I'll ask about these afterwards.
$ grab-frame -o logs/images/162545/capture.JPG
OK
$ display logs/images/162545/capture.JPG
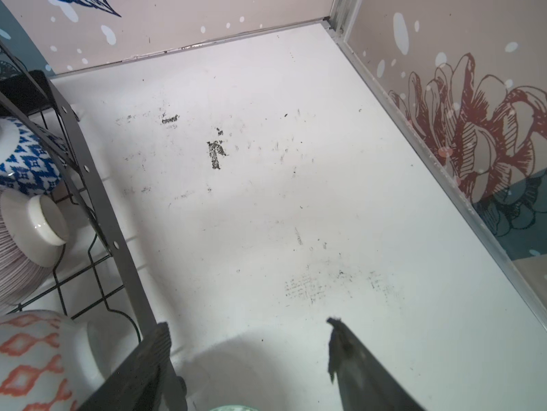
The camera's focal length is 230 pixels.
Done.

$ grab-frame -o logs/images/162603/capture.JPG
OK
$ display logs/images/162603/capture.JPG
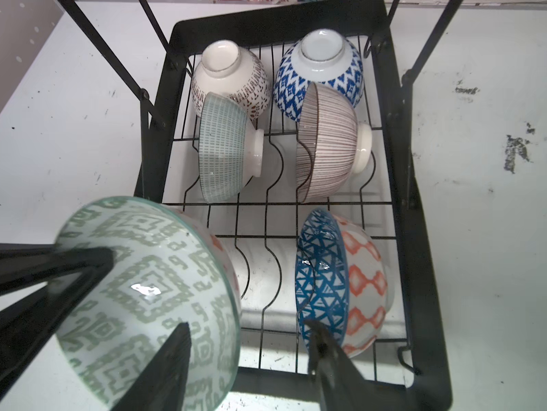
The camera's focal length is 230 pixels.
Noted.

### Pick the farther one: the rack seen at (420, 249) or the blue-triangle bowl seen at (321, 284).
blue-triangle bowl

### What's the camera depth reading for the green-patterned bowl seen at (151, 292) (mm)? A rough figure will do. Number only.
159

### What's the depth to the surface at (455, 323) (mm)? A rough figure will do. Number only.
251

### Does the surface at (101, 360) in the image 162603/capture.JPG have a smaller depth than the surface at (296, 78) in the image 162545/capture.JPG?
Yep

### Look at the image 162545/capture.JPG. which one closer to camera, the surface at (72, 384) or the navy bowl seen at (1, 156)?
surface at (72, 384)

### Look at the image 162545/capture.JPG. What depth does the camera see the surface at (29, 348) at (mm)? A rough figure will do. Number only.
130

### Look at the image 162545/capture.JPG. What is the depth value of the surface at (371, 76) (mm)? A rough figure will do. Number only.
497

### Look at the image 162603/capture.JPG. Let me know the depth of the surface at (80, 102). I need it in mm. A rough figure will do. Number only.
382

